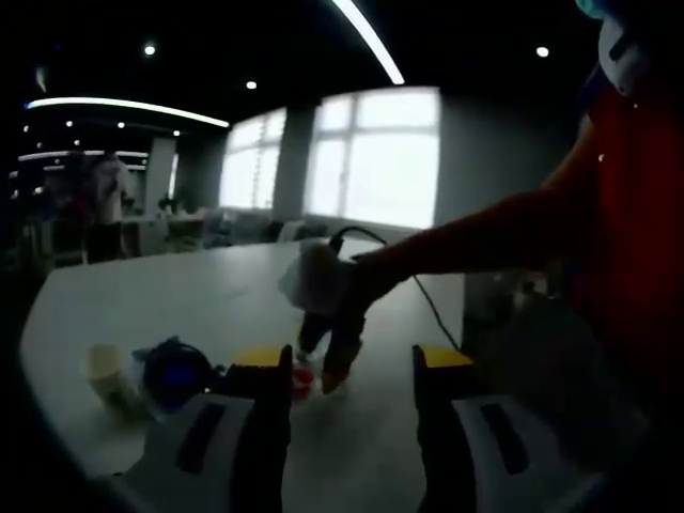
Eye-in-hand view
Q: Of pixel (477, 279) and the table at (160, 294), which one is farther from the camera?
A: pixel (477, 279)
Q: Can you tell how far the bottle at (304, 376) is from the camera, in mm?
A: 256
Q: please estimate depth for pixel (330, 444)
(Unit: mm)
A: 186
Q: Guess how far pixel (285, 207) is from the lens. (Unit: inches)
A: 127.7
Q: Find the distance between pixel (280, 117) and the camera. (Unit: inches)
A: 126.3
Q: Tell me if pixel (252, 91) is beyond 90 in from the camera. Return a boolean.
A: True
